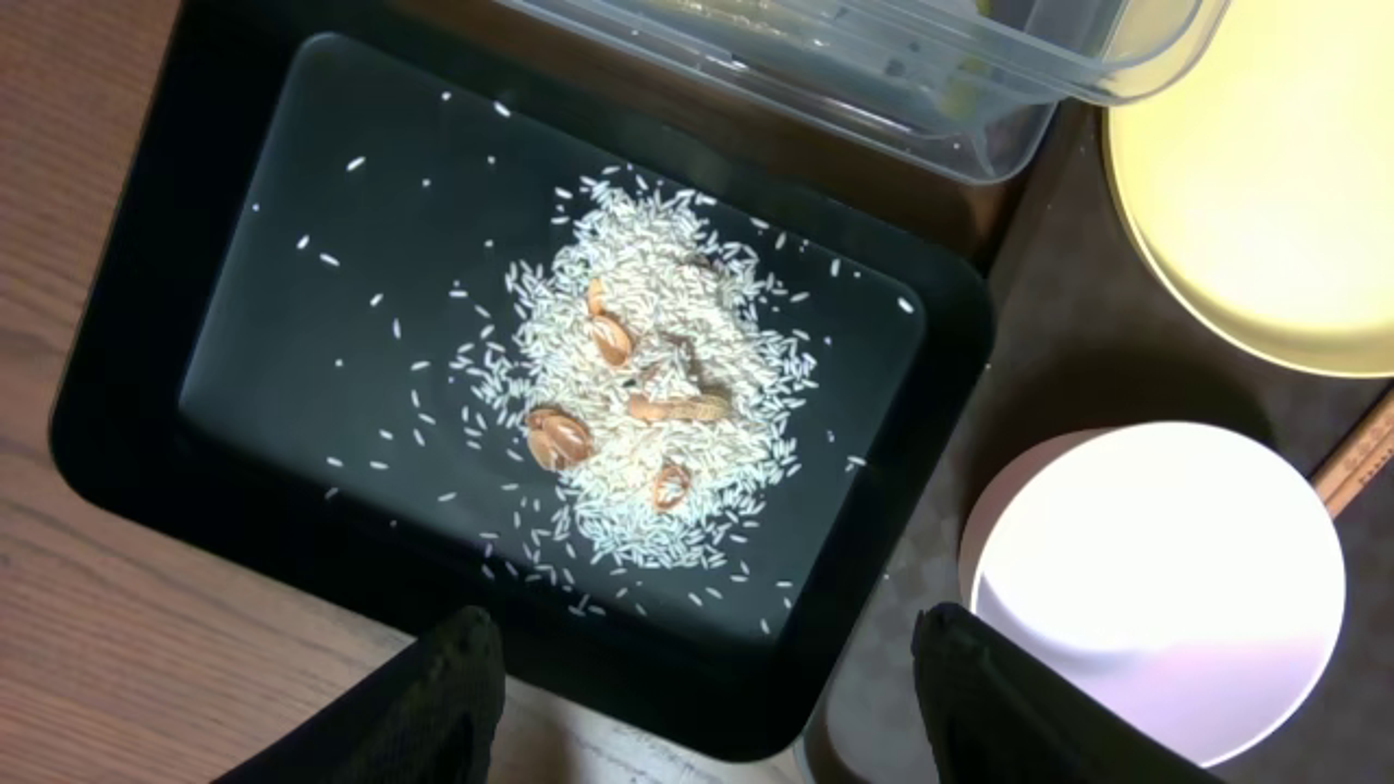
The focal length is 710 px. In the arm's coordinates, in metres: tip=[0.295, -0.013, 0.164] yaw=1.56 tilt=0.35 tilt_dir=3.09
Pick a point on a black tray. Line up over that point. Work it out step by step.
Black tray: at (680, 671)
Where the gripper would land: (692, 438)
Gap right in the image ≈ -0.004 m
Gap up in the image ≈ -0.094 m
Image right, in the arm's axes = (cos(yaw), sin(yaw)) = (cos(1.56), sin(1.56)) = (0.011, 1.000)
Image up, in the arm's axes = (-sin(yaw), cos(yaw)) = (-1.000, 0.011)
Move = gap right × image right + gap up × image up = -0.004 × (0.011, 1.000) + (-0.094) × (-1.000, 0.011) = (0.094, -0.005) m
Goal = tip + move = (0.295, -0.013) + (0.094, -0.005) = (0.389, -0.018) m
Distance to move = √(0.094² + (-0.005)²) = 0.094 m
Lined up already (within 0.02 m)? 0.094 ≥ 0.02, so no
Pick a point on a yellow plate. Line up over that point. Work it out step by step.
Yellow plate: at (1251, 155)
Where the gripper would land: (692, 438)
Gap right in the image ≈ 0.201 m
Gap up in the image ≈ 0.103 m
Image right, in the arm's axes = (cos(yaw), sin(yaw)) = (cos(1.56), sin(1.56)) = (0.011, 1.000)
Image up, in the arm's axes = (-sin(yaw), cos(yaw)) = (-1.000, 0.011)
Move = gap right × image right + gap up × image up = 0.201 × (0.011, 1.000) + 0.103 × (-1.000, 0.011) = (-0.101, 0.202) m
Goal = tip + move = (0.295, -0.013) + (-0.101, 0.202) = (0.194, 0.189) m
Distance to move = √((-0.101)² + 0.202²) = 0.226 m
Lined up already (within 0.02 m)? 0.226 ≥ 0.02, so no
